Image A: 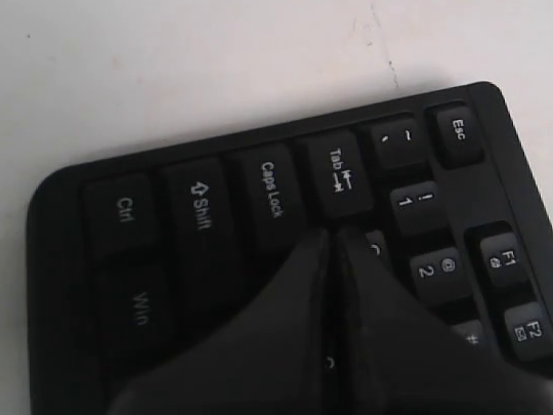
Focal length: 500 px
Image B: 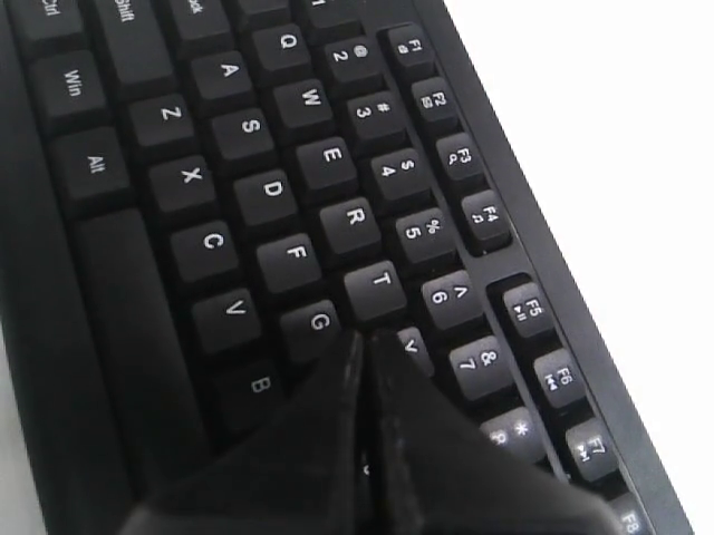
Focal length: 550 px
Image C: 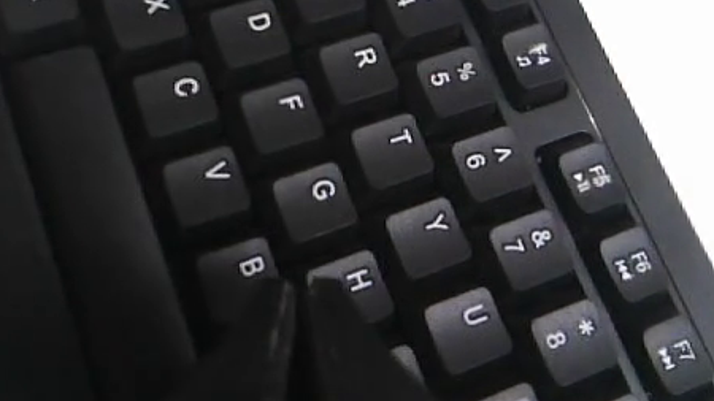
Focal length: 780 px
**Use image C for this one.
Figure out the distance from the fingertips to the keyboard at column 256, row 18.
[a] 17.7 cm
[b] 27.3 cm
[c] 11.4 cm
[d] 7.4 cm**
[d] 7.4 cm

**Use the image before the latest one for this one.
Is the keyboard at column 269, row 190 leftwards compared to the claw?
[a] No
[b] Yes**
[b] Yes

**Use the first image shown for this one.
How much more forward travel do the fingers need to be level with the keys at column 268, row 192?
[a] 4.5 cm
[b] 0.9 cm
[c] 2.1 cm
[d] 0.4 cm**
[c] 2.1 cm

